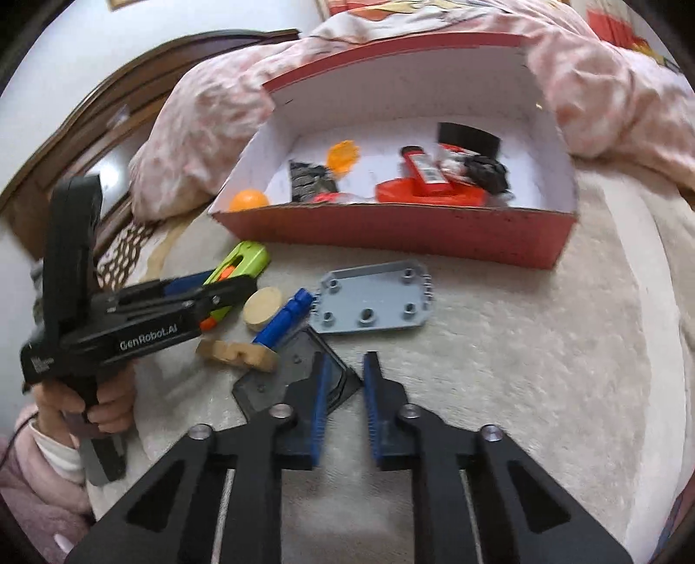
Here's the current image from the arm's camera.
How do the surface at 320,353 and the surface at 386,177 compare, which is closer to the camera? The surface at 320,353
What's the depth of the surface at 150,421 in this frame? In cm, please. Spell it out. Fifteen centimetres
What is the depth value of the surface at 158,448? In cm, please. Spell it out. Thirteen centimetres
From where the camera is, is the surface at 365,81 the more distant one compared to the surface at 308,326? Yes
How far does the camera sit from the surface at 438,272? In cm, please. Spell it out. Fifteen centimetres
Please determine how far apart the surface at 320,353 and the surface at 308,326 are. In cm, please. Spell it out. Three centimetres
